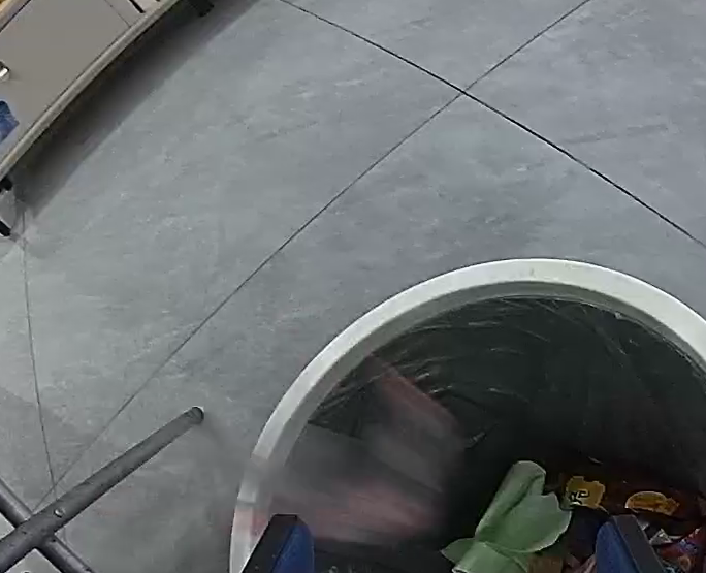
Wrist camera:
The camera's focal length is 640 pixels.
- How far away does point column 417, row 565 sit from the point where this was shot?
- 370 mm.
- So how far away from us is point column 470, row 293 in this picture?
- 295 mm.
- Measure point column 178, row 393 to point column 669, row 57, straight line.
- 736 mm.
